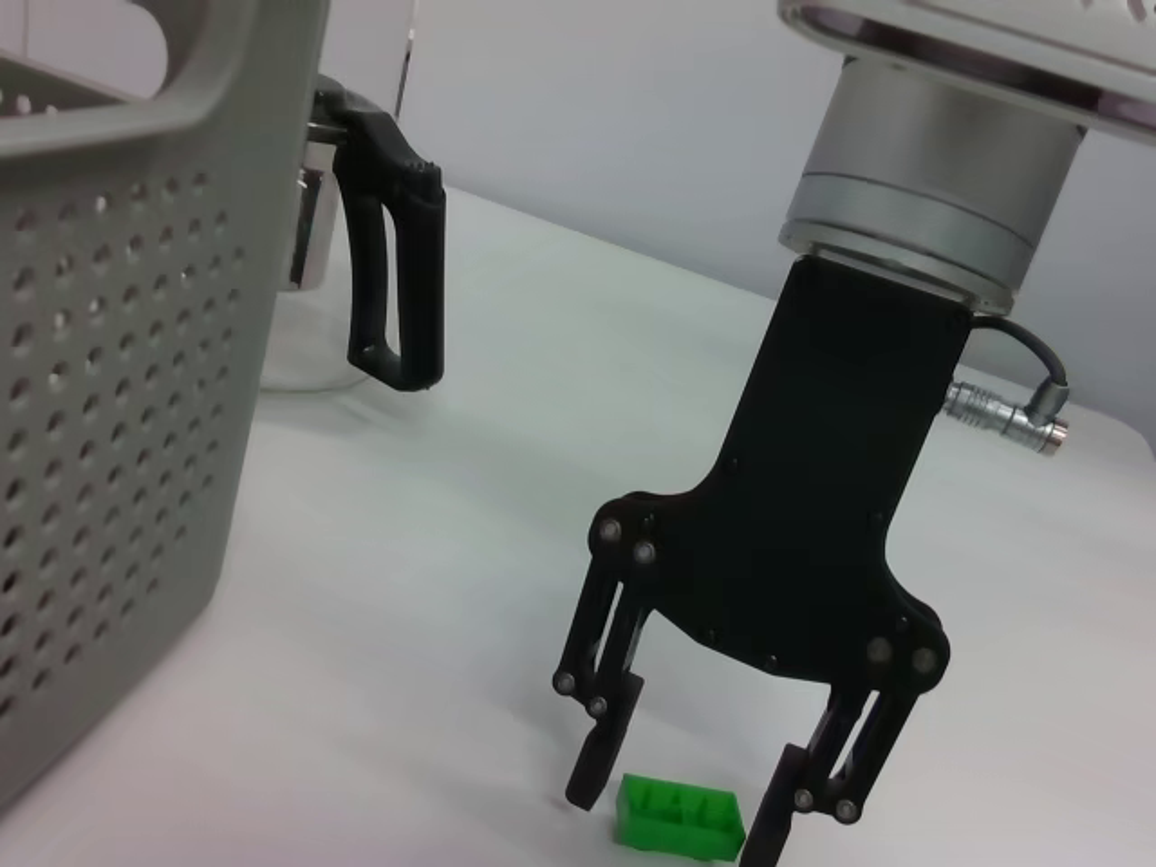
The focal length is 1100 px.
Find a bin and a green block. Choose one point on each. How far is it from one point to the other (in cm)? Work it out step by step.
Bin: at (109, 363), depth ≈ 21.7 cm
Green block: at (676, 817), depth ≈ 28.7 cm
Difference in the image plane ≈ 16.3 cm
Depth difference = 28.7 − 21.7 = 7.0 cm
Straight-line distance = √(difference in the image plane² + depth difference²) = √(16.3² + 7.0²) = 17.7 cm
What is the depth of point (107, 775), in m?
0.266
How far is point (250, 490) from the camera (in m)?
0.398
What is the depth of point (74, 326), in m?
0.202
